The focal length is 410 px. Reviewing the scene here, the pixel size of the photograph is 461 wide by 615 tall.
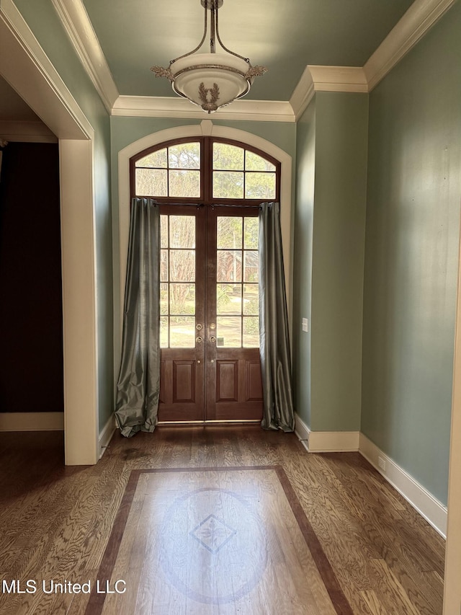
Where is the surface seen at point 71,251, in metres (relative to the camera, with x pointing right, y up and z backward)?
(-1.27, 0.44, -3.26)

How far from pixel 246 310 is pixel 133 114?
2.30 m

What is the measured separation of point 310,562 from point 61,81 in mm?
3143

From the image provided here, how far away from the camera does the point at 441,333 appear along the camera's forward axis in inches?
96.2

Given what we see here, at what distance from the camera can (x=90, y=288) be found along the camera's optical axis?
3.29 m

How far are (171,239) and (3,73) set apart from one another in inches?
89.3

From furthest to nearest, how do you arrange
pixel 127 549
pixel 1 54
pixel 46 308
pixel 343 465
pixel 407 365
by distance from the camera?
1. pixel 46 308
2. pixel 343 465
3. pixel 407 365
4. pixel 127 549
5. pixel 1 54

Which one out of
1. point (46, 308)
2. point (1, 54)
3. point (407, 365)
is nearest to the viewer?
point (1, 54)

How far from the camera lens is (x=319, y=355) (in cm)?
363

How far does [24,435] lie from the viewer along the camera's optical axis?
161 inches

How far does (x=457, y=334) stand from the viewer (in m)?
1.46

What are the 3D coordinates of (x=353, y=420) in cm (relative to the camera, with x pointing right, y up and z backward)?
(111, -102, -367)

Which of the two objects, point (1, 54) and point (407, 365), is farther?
point (407, 365)

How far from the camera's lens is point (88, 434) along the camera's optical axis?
3.34 meters

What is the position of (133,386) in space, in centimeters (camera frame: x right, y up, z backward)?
(-99, -80, -415)

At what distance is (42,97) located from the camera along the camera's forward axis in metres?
2.45

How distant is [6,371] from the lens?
4.21 m

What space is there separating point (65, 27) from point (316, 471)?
3632mm

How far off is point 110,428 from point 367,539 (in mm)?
2594

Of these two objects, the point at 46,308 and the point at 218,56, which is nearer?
the point at 218,56

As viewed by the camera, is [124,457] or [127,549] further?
[124,457]

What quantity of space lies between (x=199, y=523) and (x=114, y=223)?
2.92m

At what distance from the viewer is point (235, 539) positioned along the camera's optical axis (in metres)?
2.38
